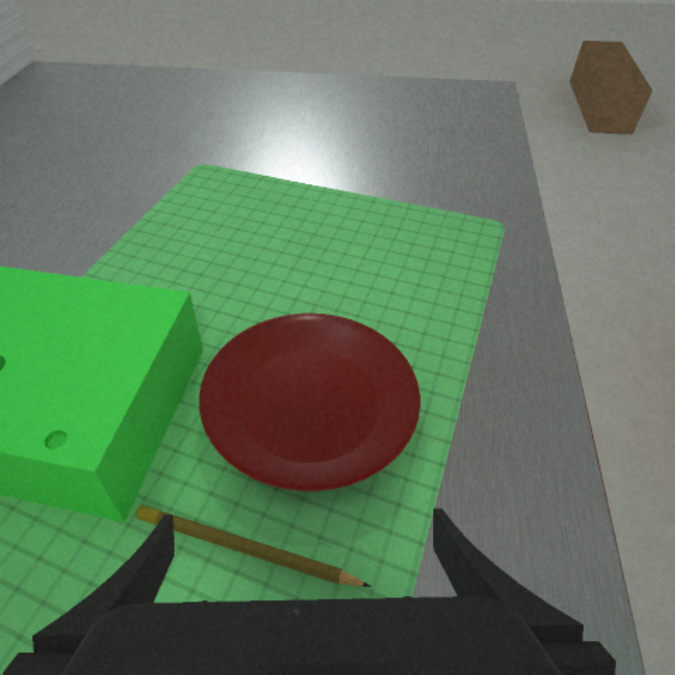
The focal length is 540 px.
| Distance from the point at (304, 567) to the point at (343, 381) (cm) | 14.0 |
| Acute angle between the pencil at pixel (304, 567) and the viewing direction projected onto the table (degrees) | 77 |
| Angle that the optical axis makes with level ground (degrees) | 47 |
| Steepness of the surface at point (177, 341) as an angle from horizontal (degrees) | 90 |
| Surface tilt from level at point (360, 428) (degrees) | 0 |
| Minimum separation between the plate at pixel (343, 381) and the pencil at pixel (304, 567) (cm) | 3.3 |
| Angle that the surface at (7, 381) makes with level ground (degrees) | 0 |
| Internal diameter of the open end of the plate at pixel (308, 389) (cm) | 15.1 |
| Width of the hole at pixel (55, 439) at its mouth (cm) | 1.2 |
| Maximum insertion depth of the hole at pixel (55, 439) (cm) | 0.4 |
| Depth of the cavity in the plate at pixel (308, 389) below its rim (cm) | 1.4 |
